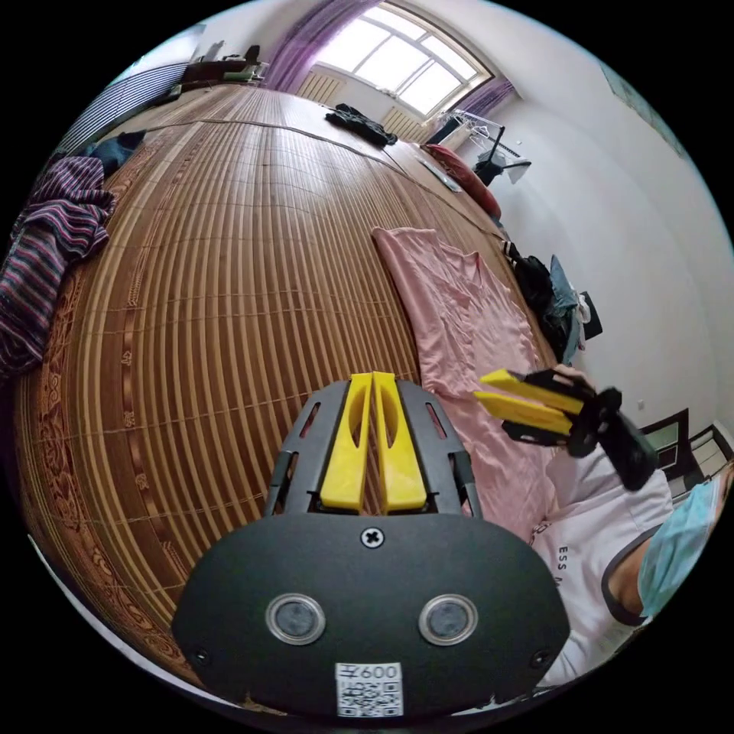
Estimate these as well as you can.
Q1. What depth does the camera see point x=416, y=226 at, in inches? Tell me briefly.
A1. The range from the camera to point x=416, y=226 is 17.9 inches.

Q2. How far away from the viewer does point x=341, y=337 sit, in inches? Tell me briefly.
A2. The distance between the lens and point x=341, y=337 is 9.6 inches.

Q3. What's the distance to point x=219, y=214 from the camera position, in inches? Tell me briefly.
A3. The camera sees point x=219, y=214 at a depth of 7.3 inches.

